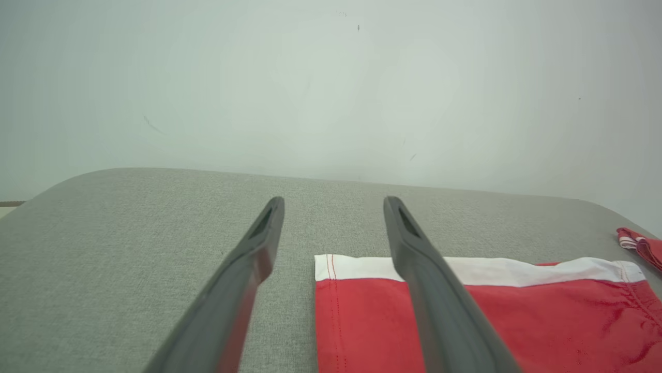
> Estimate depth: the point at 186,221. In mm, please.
Close to 271 millimetres.
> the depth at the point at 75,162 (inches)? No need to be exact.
The depth is 20 inches.
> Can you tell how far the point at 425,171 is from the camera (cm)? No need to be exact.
About 59 centimetres from the camera.
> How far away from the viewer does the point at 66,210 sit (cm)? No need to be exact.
It's roughly 27 centimetres from the lens.
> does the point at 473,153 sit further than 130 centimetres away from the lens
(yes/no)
No.
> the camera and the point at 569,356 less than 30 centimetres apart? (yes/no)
Yes.
